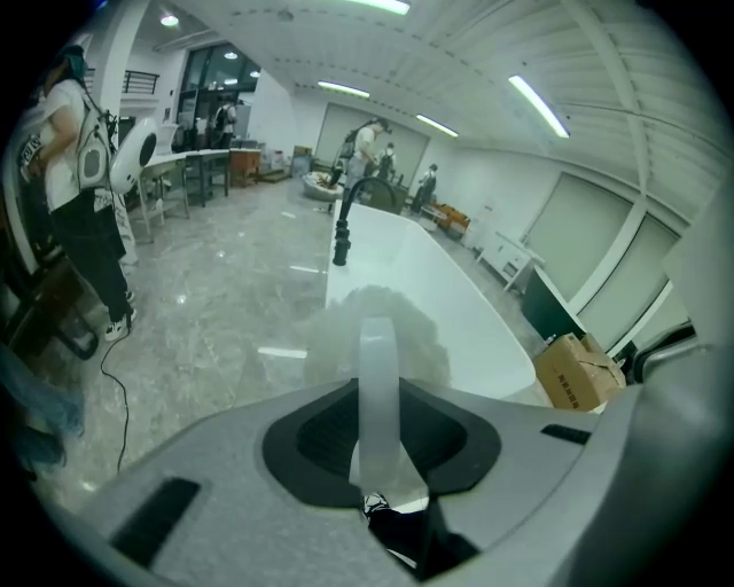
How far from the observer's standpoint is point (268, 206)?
2218 millimetres

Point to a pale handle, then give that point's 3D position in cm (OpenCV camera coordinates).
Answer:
(375, 385), at (0.2, 5.0, 9.1)

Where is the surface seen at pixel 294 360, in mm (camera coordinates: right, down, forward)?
(-405, 336, 827)

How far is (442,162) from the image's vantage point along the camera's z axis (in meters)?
4.83

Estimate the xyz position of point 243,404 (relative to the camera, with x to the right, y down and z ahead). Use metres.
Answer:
(-0.568, 0.479, 0.591)

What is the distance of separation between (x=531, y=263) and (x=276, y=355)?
3.70 m

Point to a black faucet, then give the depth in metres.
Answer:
(341, 235), 0.593 metres

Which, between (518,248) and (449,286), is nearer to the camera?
(449,286)

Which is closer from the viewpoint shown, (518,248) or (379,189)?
(379,189)

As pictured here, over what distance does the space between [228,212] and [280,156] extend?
12.097ft

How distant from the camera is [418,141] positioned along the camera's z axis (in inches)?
172.23

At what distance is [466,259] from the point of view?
326.6 cm

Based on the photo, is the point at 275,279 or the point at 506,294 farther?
the point at 506,294

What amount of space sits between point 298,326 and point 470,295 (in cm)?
97.5

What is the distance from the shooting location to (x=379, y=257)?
150.6 cm

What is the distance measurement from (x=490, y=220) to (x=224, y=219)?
5.05m

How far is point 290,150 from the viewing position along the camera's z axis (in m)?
3.99

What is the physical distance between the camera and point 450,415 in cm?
6.3

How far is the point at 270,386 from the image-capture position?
2.269ft
